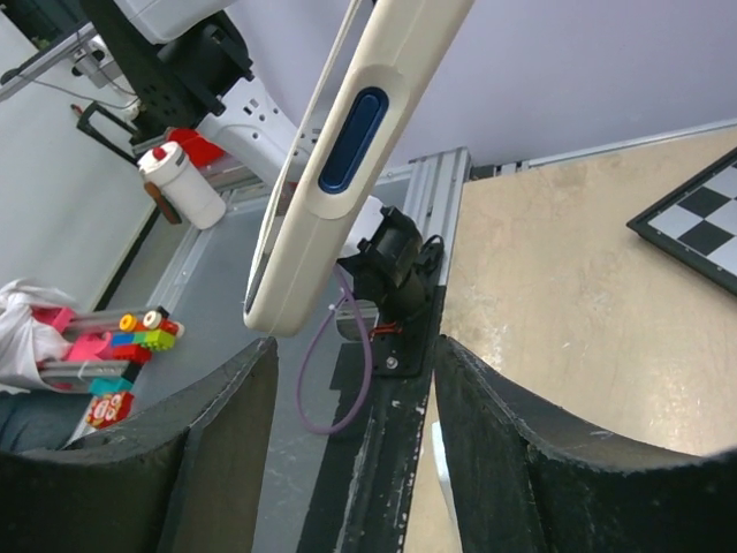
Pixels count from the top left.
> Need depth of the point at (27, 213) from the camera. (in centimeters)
Around 236.2 centimeters
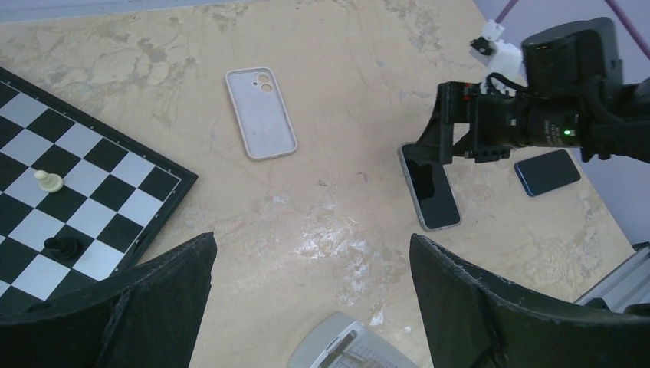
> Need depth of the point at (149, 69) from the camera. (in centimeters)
Around 47.3 centimeters
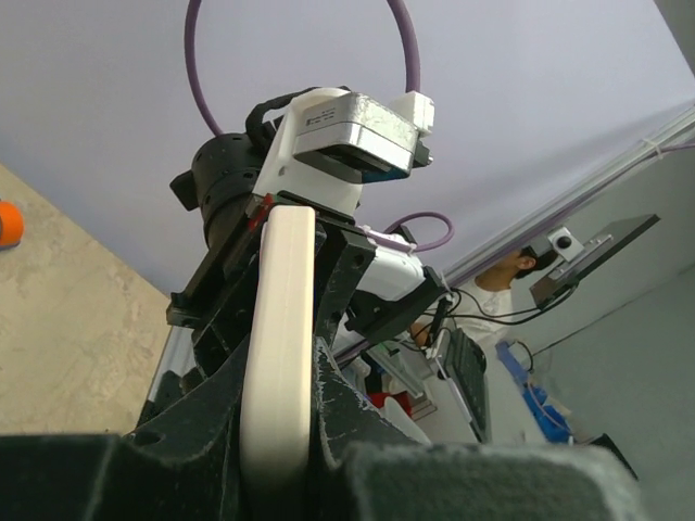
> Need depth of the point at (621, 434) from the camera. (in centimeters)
Around 257.3 centimeters
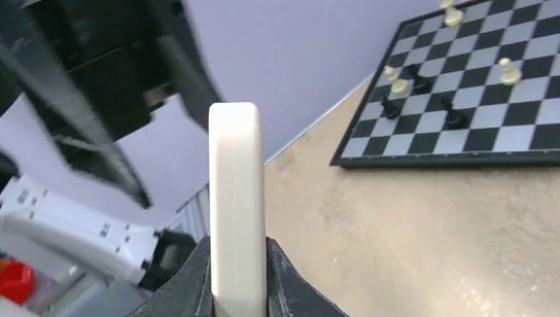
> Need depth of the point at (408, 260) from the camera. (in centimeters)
Around 51.4 centimeters
